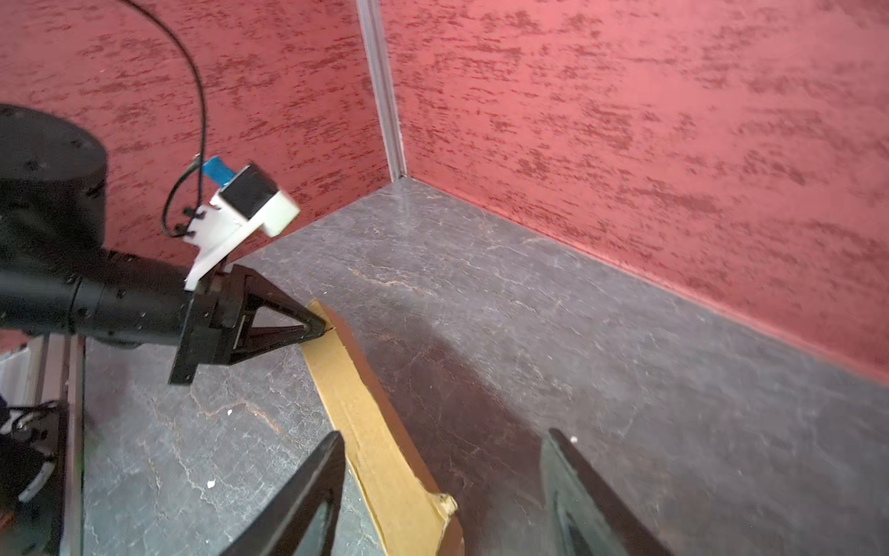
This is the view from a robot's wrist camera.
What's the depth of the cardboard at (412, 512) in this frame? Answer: 17.5 centimeters.
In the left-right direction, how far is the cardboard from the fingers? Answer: Left 1.4 centimeters.
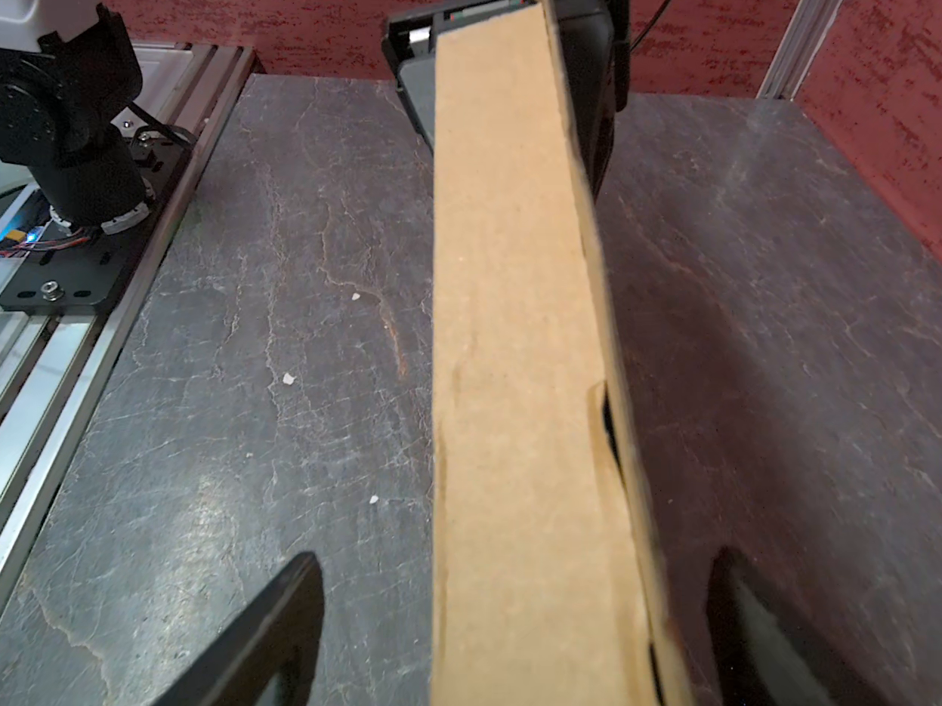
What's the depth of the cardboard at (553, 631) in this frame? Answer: 7.3 centimeters.
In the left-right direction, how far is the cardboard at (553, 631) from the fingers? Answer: Right 0.7 centimeters.
